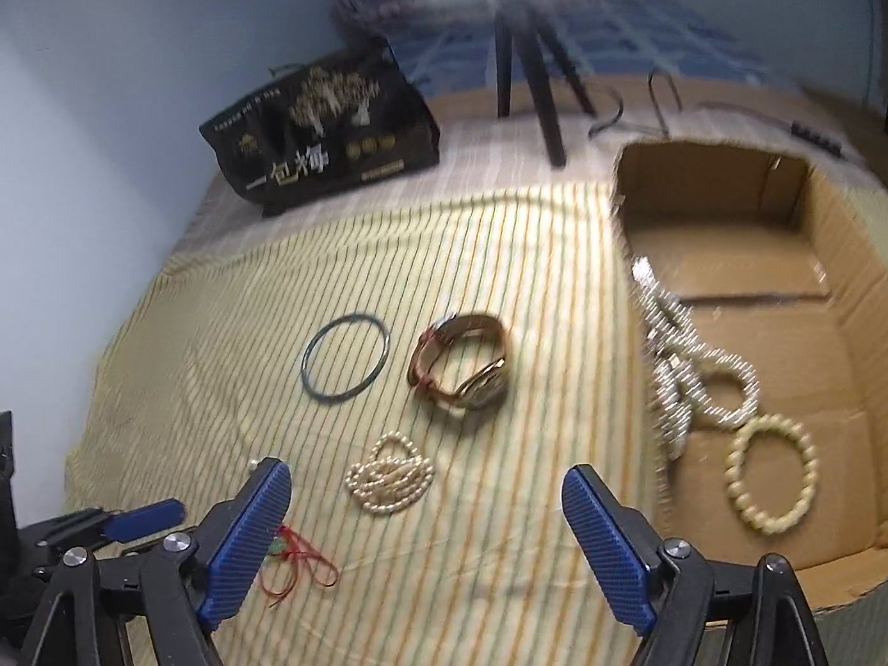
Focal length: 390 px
A case fits the black bag near [346, 121] snugly. Would there be room to spare if the brown watch were put in it instead? Answer: yes
Is the black bag near [346, 121] less likely than the brown watch to fit entirely within the robot hand? Answer: yes
